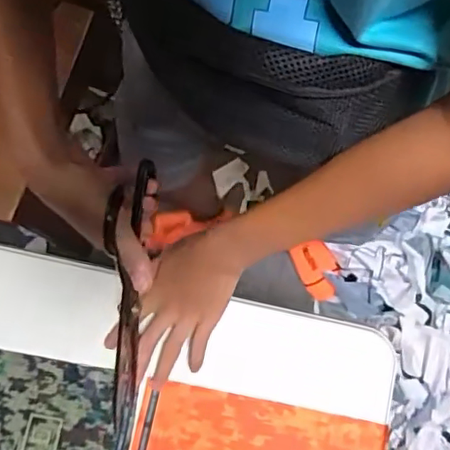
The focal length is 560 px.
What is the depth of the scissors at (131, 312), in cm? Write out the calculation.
Opposite edges: (142, 160), (116, 432)
Physical size across the line of sight ≈ 24.8 cm
Size in the image = sqrt((142 - 116)^2 + (432 - 160)^2) = 273 px
Distance from the camera = focal length * physical size / size in the image = 560 * 24.8 / 273 = 50.9 cm
